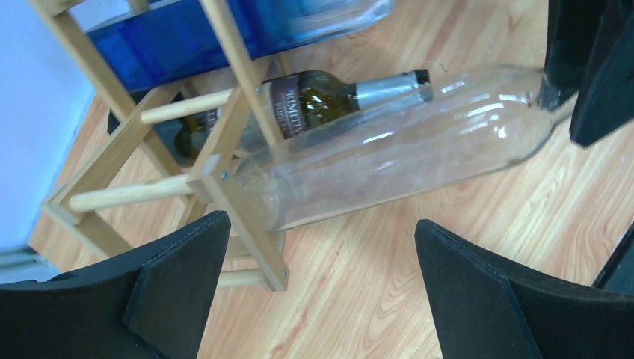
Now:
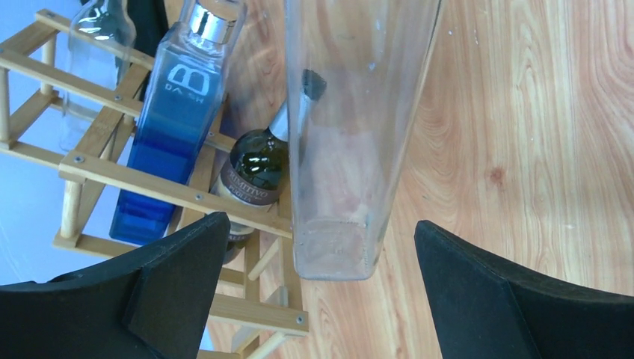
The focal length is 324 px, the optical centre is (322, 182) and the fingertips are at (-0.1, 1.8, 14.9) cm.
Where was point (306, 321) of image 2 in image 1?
[288, 278]
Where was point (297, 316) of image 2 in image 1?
[285, 269]
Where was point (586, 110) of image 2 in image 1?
[558, 249]
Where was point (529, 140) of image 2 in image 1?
[512, 243]
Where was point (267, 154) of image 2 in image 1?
[330, 104]
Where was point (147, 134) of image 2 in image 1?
out of view
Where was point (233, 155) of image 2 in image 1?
[301, 80]
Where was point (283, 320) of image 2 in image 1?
[275, 264]
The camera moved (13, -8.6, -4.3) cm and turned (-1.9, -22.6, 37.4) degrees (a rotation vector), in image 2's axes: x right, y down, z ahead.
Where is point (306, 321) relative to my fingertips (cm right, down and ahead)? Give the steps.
Match in image 1: (288, 278)
Lens distortion: small
Corrected for the turn = (288, 278) rotated by (1.9, 22.6, -37.4) degrees = (477, 232)
Disparity in x = 477 − 306 = 171 px
Pixels from centre = 477 − 322 = 155 px
Depth = (focal length × move right − pixels from centre × move ahead) / disparity = (324 × 13 − 155 × (-4.3)) / 171 = (4212 − (-666.5)) / 171 = 4878.5 / 171 = 28.5 cm
Right of the camera = (x − centre x) × depth / focal length = (306 − 322) × 28.5 / 324 = -1.4 cm
Down from the camera = (y − centre y) × depth / focal length = (321 − 182) × 28.5 / 324 = 12.2 cm
From the fingertips = (right, down, depth) − fingertips = (-1.4, 12.2, 28.5) − (-0.1, 1.8, 14.9) = (-1.3, 10.4, 13.6) cm
Between the fingers? no
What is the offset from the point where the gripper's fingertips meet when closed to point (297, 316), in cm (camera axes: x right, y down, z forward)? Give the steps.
Match in image 1: (285, 269)
Lens distortion: small
Corrected for the turn = (285, 269) rotated by (1.9, 22.6, -37.4) degrees = (468, 226)
Disparity in x = 468 − 297 = 171 px
Pixels from centre = 468 − 322 = 146 px
Depth = (focal length × move right − pixels from centre × move ahead) / disparity = (324 × 13 − 146 × (-4.3)) / 171 = (4212 − (-627.8)) / 171 = 4839.8 / 171 = 28.3 cm
Right of the camera = (x − centre x) × depth / focal length = (297 − 322) × 28.3 / 324 = -2.2 cm
Down from the camera = (y − centre y) × depth / focal length = (316 − 182) × 28.3 / 324 = 11.7 cm
From the fingertips = (right, down, depth) − fingertips = (-2.2, 11.7, 28.3) − (-0.1, 1.8, 14.9) = (-2.1, 9.9, 13.4) cm
Between the fingers? no
